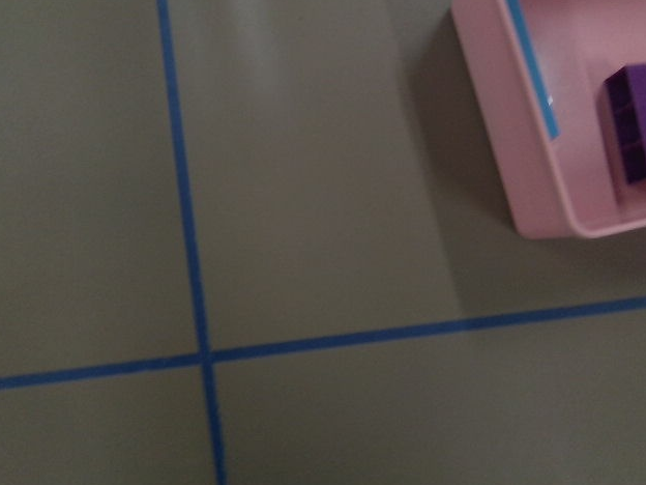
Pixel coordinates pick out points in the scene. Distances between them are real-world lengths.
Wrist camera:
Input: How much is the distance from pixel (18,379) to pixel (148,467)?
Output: 129 millimetres or so.
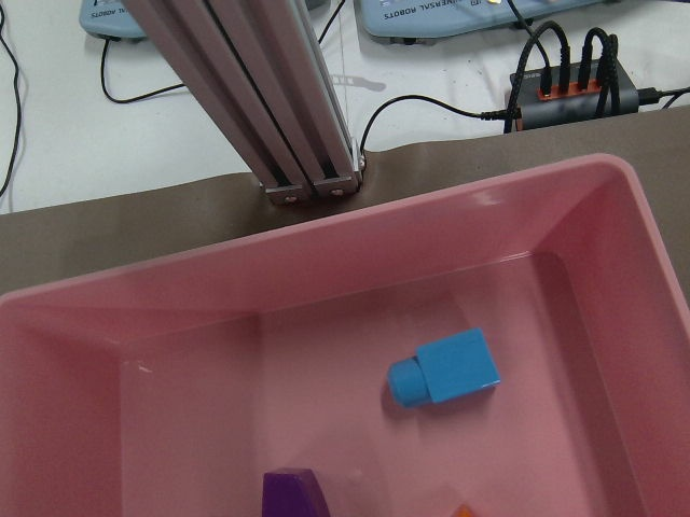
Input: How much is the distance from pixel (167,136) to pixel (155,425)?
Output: 330 millimetres or so.
